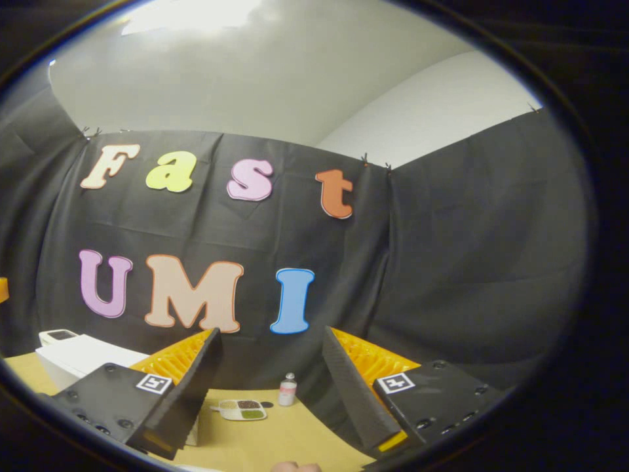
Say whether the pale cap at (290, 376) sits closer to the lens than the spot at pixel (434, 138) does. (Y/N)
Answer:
Y.
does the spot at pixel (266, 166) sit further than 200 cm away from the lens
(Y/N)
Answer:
N.
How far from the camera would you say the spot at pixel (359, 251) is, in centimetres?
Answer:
100.2 cm.
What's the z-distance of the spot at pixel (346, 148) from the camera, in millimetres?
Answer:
1897 mm.
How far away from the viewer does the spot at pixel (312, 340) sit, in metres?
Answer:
0.841 m.
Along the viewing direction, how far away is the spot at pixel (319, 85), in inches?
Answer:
56.9 in.
